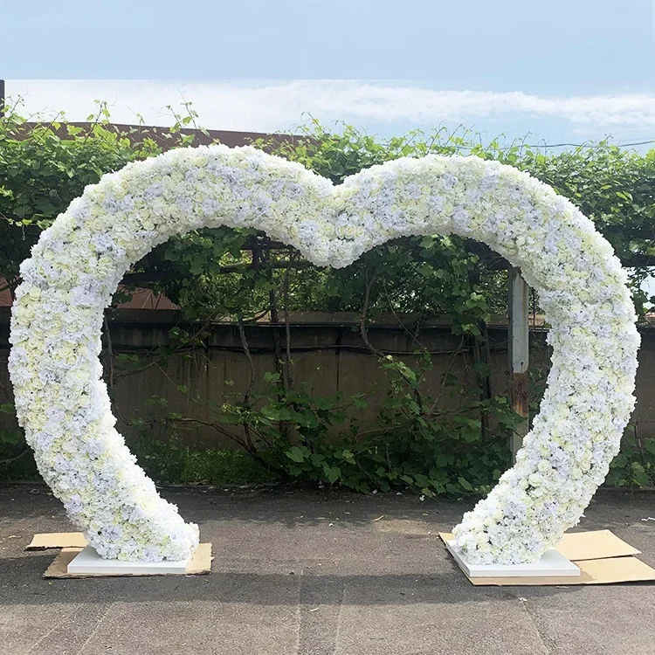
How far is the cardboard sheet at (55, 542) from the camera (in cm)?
433.6
